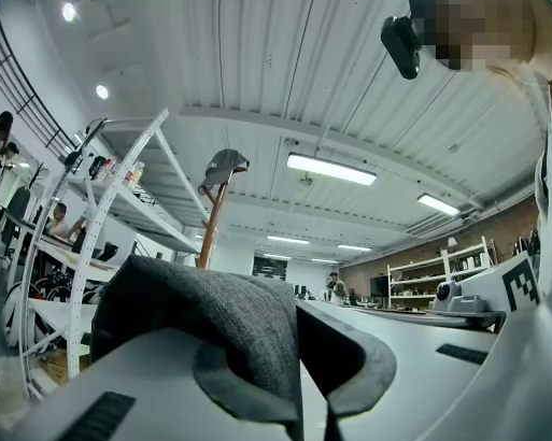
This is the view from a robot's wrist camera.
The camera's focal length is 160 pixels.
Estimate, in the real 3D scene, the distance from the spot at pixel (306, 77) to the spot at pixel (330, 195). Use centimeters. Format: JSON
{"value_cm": 214.3}
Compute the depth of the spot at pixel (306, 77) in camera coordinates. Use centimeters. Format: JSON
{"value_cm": 124.9}
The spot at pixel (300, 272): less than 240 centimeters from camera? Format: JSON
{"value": false}
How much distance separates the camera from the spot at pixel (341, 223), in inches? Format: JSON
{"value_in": 151.1}
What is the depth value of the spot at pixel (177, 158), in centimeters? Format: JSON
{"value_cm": 252.6}
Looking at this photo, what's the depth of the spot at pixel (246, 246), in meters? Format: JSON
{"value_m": 5.109}
